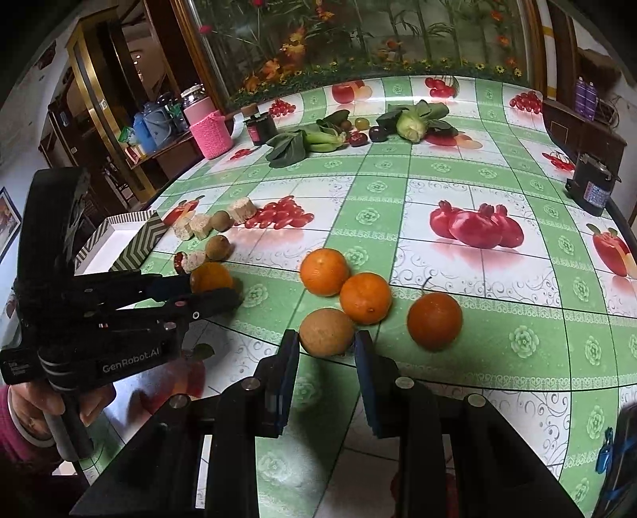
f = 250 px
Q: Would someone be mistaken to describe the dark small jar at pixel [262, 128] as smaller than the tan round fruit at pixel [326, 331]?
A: yes
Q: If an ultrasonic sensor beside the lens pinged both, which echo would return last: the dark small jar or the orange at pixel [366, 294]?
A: the dark small jar
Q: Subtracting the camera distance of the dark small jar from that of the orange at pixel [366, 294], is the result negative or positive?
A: negative
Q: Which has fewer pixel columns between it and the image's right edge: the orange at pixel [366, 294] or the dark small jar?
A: the orange
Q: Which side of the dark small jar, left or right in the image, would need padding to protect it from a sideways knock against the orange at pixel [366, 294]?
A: right
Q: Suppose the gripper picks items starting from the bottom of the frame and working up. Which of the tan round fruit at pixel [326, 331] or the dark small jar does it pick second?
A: the dark small jar
